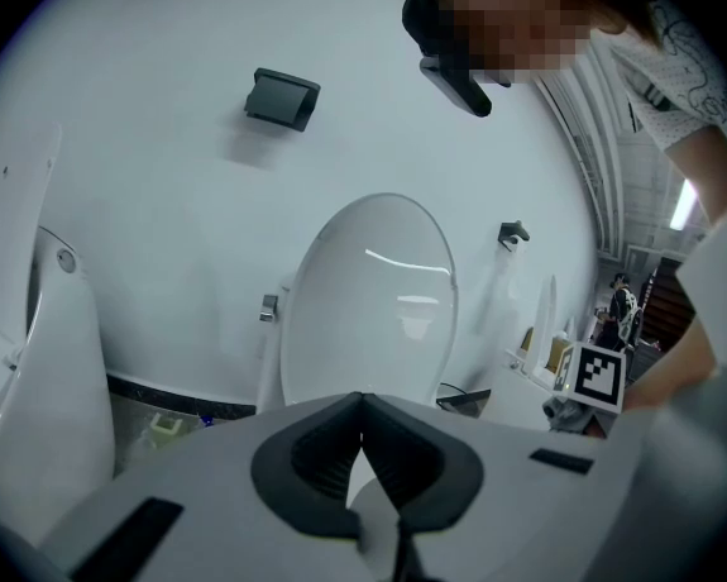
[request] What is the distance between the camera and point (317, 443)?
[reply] Around 6.1 centimetres.
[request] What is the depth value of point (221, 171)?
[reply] Around 39.1 centimetres.
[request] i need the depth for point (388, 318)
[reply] Around 33.7 centimetres.
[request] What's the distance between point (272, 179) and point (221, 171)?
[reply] Around 14.2 centimetres.
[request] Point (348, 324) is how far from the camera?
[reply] Around 30.4 centimetres.
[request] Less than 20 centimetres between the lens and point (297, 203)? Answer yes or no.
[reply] No.
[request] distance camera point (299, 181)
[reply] Around 47.6 centimetres.
